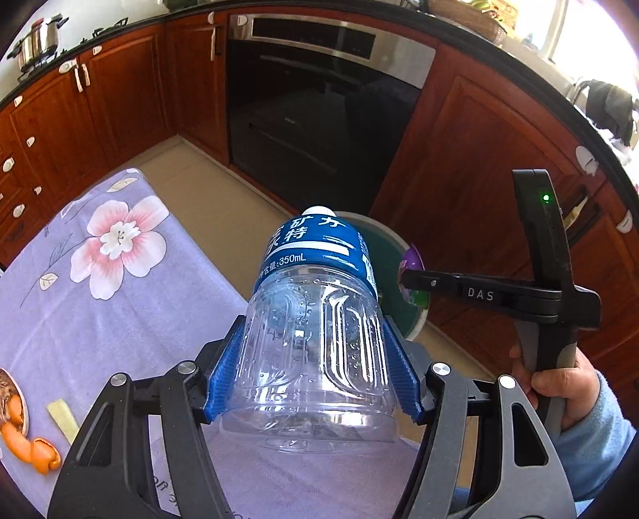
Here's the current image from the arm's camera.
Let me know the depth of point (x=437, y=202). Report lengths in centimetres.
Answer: Looks like 45.8 centimetres.
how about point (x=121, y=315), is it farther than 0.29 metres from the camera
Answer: no
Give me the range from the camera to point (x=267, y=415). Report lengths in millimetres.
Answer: Close to 64 millimetres.
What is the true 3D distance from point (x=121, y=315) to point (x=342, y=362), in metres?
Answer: Approximately 0.241 metres.
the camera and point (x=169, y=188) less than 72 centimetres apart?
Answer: no
